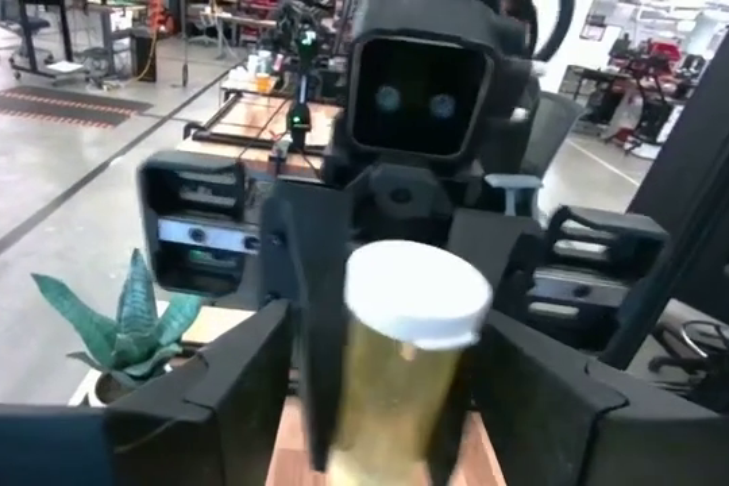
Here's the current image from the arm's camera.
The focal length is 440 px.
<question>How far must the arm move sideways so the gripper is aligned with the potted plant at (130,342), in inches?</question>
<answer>9.6 inches left</answer>
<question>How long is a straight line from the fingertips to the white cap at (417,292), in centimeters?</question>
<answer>3.0 centimeters</answer>
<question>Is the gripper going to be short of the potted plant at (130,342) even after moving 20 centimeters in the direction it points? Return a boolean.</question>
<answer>true</answer>
